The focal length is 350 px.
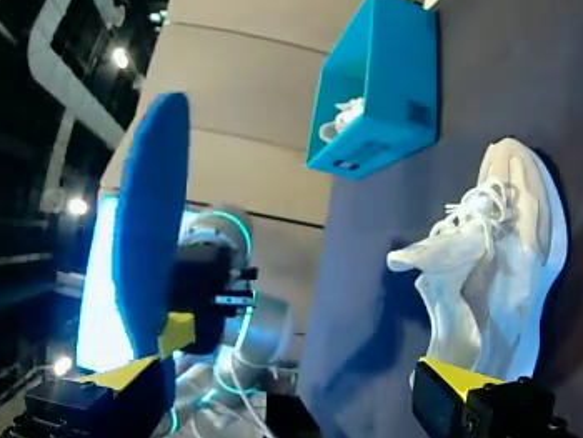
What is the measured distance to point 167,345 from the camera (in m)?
0.23

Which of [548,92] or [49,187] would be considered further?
[49,187]

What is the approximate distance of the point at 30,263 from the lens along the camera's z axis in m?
4.55

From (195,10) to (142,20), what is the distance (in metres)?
3.73

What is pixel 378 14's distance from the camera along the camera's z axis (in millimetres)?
554

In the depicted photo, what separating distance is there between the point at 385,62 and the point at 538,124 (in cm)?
29.6

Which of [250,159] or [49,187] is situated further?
[49,187]

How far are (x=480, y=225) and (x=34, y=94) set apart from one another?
5.52 meters

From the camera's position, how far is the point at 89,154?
5271 millimetres

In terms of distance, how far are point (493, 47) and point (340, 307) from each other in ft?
2.17

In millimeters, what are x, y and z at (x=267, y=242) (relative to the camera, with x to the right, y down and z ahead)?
(-150, 145, 2176)

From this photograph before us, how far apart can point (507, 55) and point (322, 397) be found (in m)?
0.84

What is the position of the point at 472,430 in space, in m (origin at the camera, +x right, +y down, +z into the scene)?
(0.045, 0.052, 0.067)

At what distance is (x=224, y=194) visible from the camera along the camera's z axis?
2.17m

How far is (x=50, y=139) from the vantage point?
4.48 m

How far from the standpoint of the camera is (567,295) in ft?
0.83

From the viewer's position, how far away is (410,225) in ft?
1.95

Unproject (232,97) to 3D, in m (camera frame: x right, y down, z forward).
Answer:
(-0.428, -0.890, 2.430)

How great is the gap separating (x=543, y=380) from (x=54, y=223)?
6374mm

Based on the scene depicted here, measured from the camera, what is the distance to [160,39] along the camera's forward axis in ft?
7.64

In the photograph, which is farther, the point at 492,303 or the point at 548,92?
the point at 548,92

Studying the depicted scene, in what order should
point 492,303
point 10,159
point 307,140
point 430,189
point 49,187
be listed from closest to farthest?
point 492,303 → point 430,189 → point 307,140 → point 10,159 → point 49,187

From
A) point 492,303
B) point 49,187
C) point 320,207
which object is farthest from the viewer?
point 49,187
